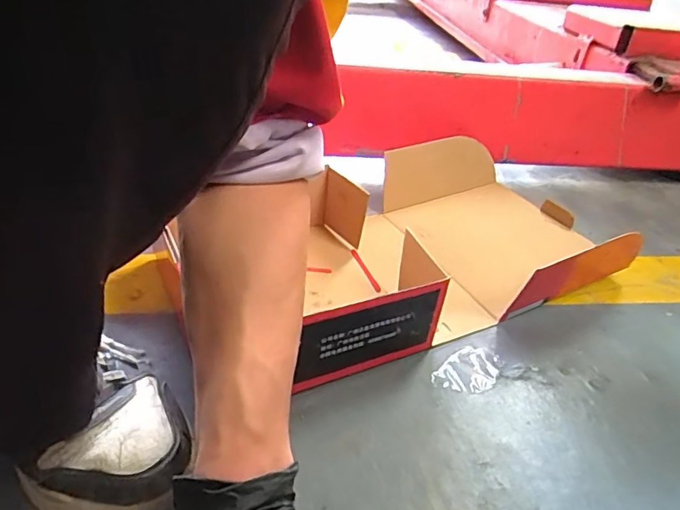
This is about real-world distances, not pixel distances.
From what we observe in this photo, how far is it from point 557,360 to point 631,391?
0.240ft

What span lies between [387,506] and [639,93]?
763mm

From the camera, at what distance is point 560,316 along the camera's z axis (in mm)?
568

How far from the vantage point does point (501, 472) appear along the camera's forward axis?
39.4 centimetres

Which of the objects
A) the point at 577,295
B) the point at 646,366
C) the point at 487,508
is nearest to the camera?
the point at 487,508

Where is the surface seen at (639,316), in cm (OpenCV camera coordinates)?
(36.2, 7.5, 58.3)

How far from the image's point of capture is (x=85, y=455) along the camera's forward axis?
0.332 meters

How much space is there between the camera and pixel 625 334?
555mm

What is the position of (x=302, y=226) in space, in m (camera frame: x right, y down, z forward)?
(-0.026, -0.020, 0.345)

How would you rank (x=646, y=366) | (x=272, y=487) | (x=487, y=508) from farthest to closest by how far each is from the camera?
(x=646, y=366)
(x=487, y=508)
(x=272, y=487)

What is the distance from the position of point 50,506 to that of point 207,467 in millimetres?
155

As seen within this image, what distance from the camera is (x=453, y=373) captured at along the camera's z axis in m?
0.480

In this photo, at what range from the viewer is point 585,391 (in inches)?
18.73

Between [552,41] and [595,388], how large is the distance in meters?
0.846

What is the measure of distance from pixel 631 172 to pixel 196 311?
101.1 centimetres

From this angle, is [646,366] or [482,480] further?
[646,366]

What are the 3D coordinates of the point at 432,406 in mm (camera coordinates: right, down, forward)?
(85, 139, 450)

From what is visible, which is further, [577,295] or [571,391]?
[577,295]

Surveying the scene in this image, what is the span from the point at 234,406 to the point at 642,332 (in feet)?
1.636

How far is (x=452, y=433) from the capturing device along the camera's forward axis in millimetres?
423

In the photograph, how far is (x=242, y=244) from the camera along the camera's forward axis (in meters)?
0.315

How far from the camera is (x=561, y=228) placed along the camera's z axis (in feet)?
2.295

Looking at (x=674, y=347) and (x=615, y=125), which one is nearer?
(x=674, y=347)
